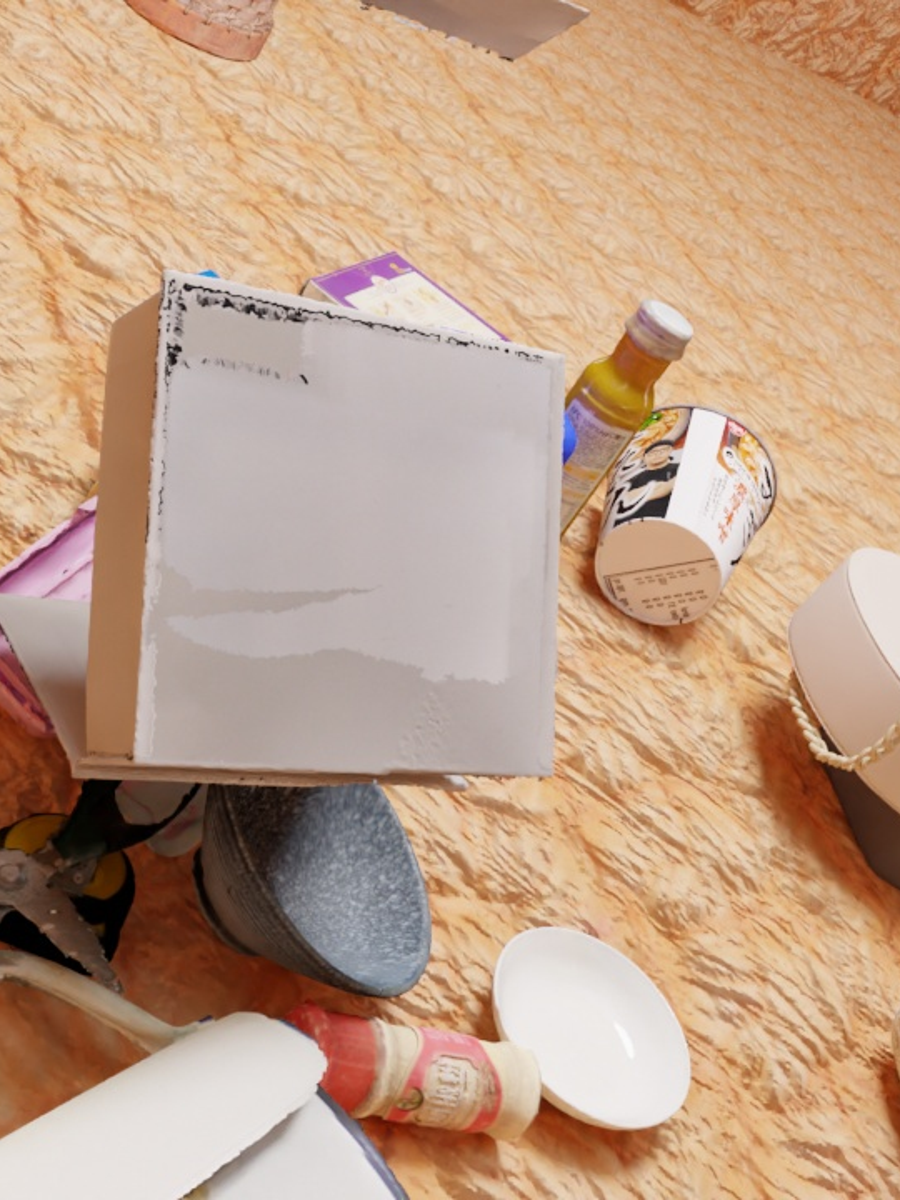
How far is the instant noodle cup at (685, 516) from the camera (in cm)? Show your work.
Edges: (736, 419), (619, 610)
Physical size: about 15.5 cm
Size in pixels = sqrt((736 - 619)^2 + (610 - 419)^2) = 224 px
Focal length: about 1530 px
Depth = focal length * physical size / size in pixels = 1530 * 15.5 / 224 = 105.9 cm
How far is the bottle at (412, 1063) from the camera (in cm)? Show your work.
Edges: (287, 1021), (538, 1066)
Physical size: about 10.3 cm
Size in pixels = sqrt((538 - 287)^2 + (1066 - 1021)^2) = 255 px
Depth = focal length * physical size / size in pixels = 1530 * 10.3 / 255 = 61.8 cm
